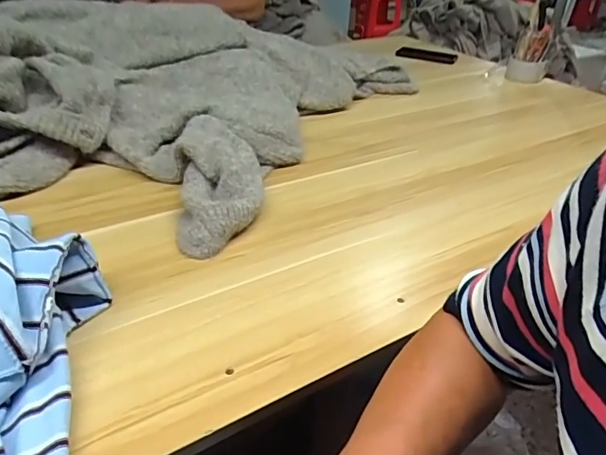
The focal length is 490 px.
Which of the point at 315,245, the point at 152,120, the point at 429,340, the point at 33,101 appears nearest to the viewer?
the point at 429,340

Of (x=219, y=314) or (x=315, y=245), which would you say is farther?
(x=315, y=245)

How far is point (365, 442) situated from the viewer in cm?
27.1

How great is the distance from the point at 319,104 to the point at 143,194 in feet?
1.331

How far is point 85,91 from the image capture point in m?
0.664

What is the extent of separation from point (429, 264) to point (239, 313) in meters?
0.217

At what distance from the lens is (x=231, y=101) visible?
0.717 m

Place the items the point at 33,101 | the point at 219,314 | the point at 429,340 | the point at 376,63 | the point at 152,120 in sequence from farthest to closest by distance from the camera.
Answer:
the point at 376,63 → the point at 152,120 → the point at 33,101 → the point at 219,314 → the point at 429,340

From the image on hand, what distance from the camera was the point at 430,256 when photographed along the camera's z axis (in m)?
0.545

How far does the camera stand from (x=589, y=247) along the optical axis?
23.2 cm

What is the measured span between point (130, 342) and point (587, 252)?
0.342 m

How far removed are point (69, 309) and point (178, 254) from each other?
12.2cm

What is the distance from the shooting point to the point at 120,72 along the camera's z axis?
0.773 meters

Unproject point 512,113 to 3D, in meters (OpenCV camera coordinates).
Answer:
(0.421, -0.227, 1.002)

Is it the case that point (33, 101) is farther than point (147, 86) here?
No

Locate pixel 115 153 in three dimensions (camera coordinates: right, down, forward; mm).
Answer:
(-257, -101, 676)

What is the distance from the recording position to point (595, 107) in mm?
1055

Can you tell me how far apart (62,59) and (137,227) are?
0.956 feet

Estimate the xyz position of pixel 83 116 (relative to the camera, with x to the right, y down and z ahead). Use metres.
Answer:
(-0.290, -0.146, 0.655)

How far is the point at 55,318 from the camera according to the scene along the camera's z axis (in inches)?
15.21

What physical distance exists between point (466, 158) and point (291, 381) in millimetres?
541

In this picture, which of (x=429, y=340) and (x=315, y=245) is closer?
(x=429, y=340)

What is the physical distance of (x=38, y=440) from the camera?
311mm
